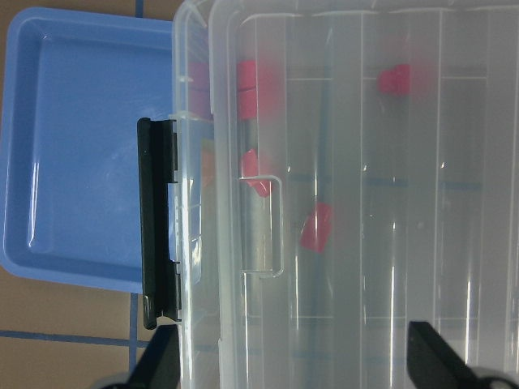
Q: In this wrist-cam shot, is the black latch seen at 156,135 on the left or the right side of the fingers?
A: For alignment with the black latch seen at 156,135, the direction of travel is left.
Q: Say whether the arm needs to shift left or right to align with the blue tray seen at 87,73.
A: Relative to the end effector, the blue tray seen at 87,73 falls on the left.
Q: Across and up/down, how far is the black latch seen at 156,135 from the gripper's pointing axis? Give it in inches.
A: The sideways and vertical offset from the gripper's axis to the black latch seen at 156,135 is 4.0 inches left and 3.6 inches up.
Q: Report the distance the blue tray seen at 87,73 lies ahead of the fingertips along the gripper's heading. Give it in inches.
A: Counting only the direction the gripper points, the blue tray seen at 87,73 is ahead of the jaw tips by 13.1 inches.
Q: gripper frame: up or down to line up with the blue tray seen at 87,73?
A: To aim directly at the blue tray seen at 87,73, the end effector must shift, in its own frame, up.
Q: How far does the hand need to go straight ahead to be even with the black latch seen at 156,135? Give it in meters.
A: In the pointing direction, the distance still to close between the jaws and the black latch seen at 156,135 is 0.162 meters.
